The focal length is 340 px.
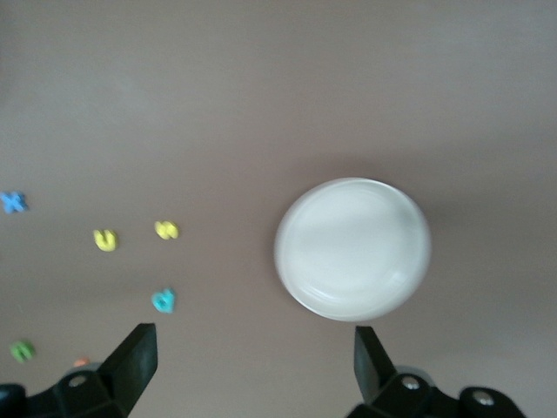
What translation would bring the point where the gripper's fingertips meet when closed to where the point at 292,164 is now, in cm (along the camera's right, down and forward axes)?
(2.6, -11.9, 26.8)

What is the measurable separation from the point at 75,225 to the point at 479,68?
1.815 feet

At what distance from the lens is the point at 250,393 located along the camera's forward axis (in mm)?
528

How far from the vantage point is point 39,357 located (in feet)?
1.65

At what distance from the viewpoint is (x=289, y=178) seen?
43.7 centimetres

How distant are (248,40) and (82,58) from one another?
7.79 inches

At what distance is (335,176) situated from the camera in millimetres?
437

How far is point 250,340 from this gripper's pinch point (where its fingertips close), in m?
0.37

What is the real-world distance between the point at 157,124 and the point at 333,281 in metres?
0.31

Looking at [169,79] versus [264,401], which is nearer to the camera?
[169,79]

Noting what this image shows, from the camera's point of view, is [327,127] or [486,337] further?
[486,337]

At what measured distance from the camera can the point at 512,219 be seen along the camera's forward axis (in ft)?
1.50

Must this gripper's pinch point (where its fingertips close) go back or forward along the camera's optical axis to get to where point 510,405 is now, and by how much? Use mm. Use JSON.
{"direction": "back", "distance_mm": 70}

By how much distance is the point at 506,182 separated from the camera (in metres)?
0.44

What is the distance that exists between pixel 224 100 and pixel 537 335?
0.57 m

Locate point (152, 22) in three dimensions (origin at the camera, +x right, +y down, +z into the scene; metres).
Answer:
(-0.148, -0.218, 0.386)

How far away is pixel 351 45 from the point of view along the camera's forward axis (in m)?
0.40

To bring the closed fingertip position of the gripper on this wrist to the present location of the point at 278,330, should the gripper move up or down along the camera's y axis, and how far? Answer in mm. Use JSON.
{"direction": "down", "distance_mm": 118}

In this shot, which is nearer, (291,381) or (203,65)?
(203,65)

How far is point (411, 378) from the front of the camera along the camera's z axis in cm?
10.5

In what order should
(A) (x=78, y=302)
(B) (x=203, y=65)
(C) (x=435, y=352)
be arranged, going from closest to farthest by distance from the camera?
(B) (x=203, y=65) → (A) (x=78, y=302) → (C) (x=435, y=352)

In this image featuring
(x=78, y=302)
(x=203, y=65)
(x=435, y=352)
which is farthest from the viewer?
(x=435, y=352)

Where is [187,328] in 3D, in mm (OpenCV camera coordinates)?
(-137, 174, 494)

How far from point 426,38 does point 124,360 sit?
0.44 metres

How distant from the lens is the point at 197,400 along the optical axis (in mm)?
531

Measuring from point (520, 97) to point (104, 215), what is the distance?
1.817 feet

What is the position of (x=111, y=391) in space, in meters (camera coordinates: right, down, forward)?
(-0.057, 0.061, 0.113)
